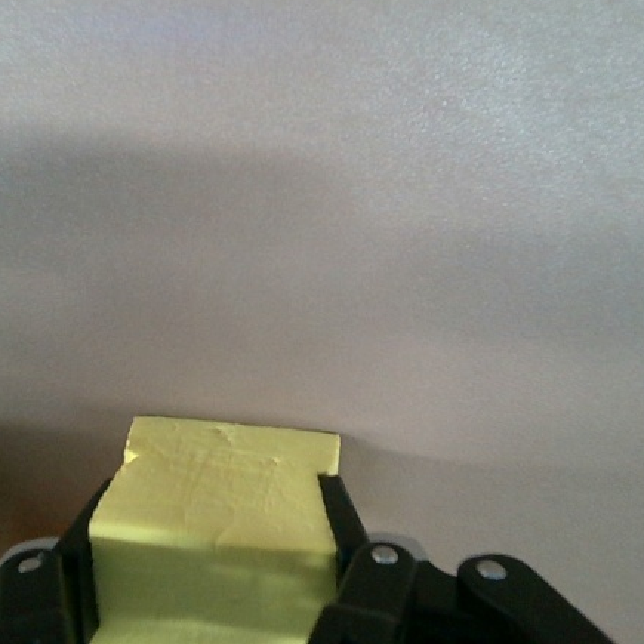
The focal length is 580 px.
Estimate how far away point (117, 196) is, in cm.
16.1
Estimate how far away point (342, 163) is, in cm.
15.7
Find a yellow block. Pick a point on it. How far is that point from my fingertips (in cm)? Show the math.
Where the fingertips would meet: pixel (223, 499), depth ≈ 16.4 cm
Yellow block: pixel (213, 539), depth ≈ 12.3 cm
Ahead = object depth - fingertip depth = 12.3 - 16.4 = -4.1 cm
Right of the fingertips ≈ 0.1 cm
Down from the fingertips ≈ -0.6 cm
Straight-line distance = √(ahead² + right² + down²) = √((-4.1)² + 0.1² + (-0.6)²) = 4.1 cm
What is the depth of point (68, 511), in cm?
18.7
